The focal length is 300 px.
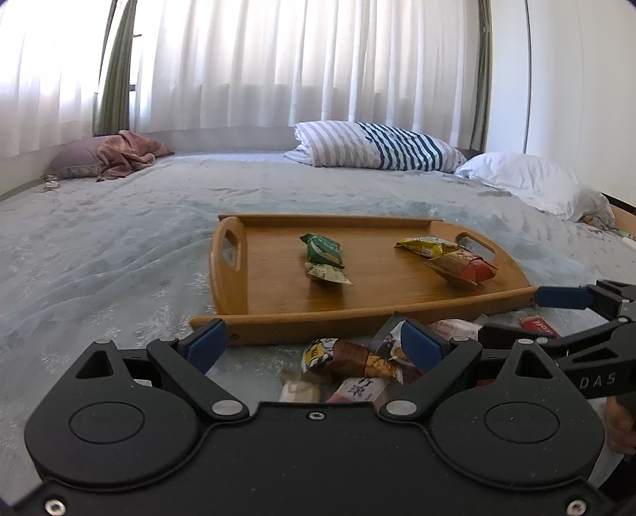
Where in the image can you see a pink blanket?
(127, 153)

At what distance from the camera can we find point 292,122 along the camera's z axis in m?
1.584

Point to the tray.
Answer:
(278,314)

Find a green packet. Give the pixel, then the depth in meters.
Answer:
(321, 249), 0.322 meters

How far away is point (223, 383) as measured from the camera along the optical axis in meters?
0.175

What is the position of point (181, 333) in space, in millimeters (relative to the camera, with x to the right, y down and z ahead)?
(-108, 66, 212)

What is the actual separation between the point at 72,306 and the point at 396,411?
28.7cm

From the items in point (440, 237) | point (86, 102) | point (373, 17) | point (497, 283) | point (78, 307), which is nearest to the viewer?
point (78, 307)

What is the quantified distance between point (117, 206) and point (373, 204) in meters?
0.541

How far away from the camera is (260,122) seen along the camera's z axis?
1569 mm

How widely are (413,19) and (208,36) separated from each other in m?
1.278

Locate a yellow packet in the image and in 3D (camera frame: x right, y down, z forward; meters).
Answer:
(427,245), at (0.140, -0.006, 0.360)

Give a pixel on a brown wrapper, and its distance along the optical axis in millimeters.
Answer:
(350,355), 181 millimeters

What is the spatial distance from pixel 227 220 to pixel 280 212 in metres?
0.170

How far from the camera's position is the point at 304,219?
17.47 inches

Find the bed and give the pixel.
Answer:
(119, 246)

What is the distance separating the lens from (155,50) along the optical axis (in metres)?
1.233

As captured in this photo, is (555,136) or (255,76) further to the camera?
(255,76)

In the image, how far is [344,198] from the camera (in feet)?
2.174

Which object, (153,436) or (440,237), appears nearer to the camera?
(153,436)

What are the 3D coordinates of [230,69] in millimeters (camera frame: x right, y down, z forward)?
(-496, -1029, 1409)

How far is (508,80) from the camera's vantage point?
1.297m

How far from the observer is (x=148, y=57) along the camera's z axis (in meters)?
1.241
